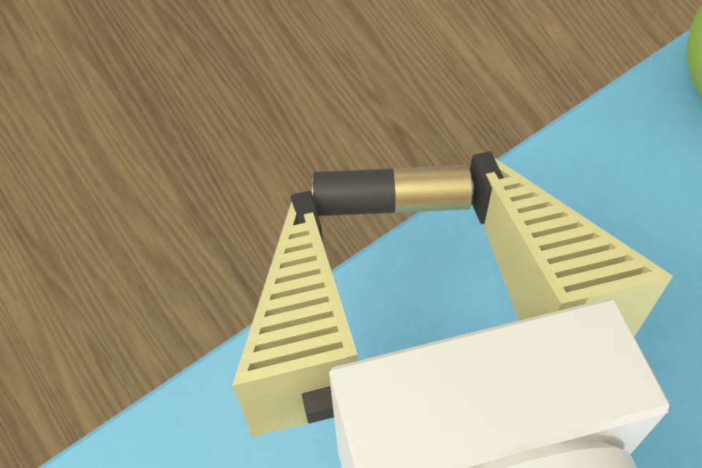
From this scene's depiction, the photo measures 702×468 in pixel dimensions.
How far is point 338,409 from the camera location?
0.172 meters

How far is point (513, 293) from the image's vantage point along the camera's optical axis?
23.1cm

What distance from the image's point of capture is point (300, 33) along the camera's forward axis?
131.0 cm

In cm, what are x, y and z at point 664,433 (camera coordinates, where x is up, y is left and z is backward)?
(-9.0, -14.1, -33.8)

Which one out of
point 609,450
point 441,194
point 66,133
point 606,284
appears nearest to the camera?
point 609,450

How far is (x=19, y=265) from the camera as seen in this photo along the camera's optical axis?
122.6 centimetres

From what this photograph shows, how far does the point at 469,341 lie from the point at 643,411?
1.62 inches

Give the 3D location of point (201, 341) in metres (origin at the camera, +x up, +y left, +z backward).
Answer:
(-0.171, 0.237, -1.190)

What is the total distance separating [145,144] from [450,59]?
0.539 metres

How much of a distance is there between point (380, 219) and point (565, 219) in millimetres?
1013

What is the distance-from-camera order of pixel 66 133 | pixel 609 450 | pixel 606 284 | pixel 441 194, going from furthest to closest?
pixel 66 133, pixel 441 194, pixel 606 284, pixel 609 450

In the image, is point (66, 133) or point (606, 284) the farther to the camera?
point (66, 133)

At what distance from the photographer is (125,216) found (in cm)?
124.1

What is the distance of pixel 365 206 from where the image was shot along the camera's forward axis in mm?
236

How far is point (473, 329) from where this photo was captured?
35.1 cm

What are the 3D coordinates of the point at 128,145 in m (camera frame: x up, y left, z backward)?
(0.149, 0.376, -1.269)

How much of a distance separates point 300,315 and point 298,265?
0.018 meters

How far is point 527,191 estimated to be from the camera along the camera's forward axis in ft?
0.739

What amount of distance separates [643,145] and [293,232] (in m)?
0.224

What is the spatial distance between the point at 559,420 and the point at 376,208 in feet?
0.308

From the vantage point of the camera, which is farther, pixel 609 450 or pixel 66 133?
pixel 66 133

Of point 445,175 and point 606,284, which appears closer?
point 606,284

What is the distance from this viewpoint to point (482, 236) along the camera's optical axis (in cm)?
36.1
